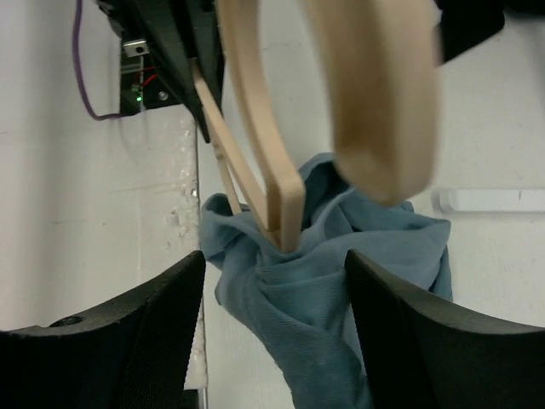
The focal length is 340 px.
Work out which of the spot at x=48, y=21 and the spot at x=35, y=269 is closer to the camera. the spot at x=35, y=269
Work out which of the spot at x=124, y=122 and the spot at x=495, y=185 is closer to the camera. the spot at x=495, y=185
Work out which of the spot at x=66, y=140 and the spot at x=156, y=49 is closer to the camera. the spot at x=156, y=49
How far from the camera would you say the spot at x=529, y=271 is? about 42.2 cm
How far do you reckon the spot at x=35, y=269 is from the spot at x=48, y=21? about 43.1 cm
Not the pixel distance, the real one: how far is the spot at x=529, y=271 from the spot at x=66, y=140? about 69.9 cm
